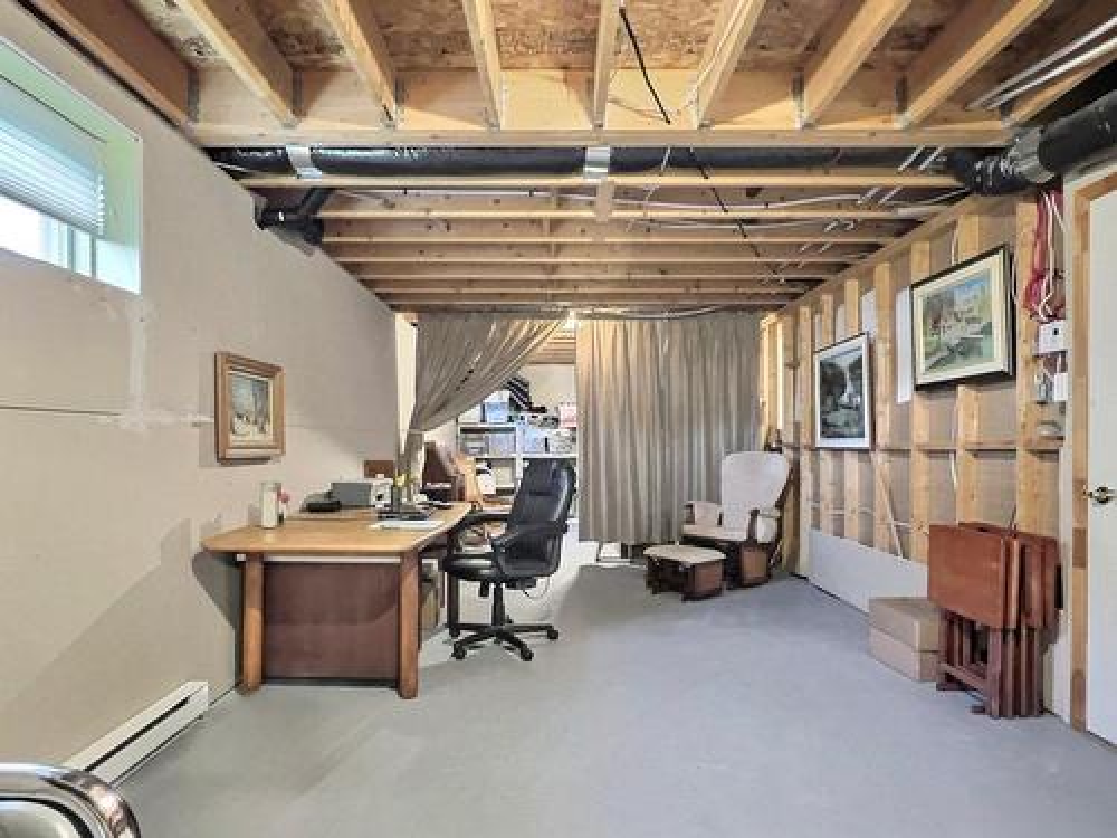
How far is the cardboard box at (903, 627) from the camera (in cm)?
334.8
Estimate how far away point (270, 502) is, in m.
3.273
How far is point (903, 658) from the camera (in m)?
3.287
